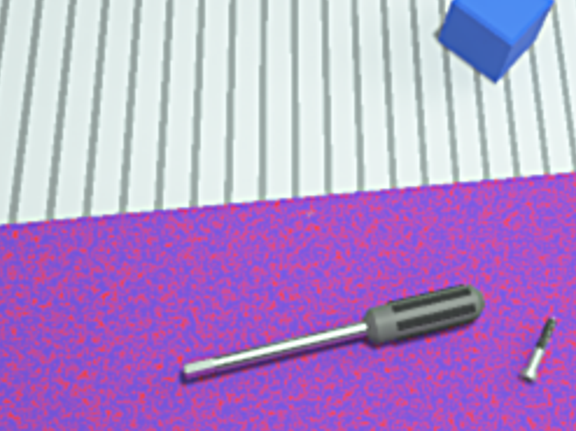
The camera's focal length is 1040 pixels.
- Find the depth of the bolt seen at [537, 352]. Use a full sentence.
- The bolt seen at [537, 352] has a depth from the camera of 363 millimetres.
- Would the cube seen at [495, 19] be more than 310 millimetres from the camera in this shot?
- Yes.
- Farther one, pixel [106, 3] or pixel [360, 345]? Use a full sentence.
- Of pixel [106, 3] and pixel [360, 345], the more distant from the viewpoint is pixel [106, 3].
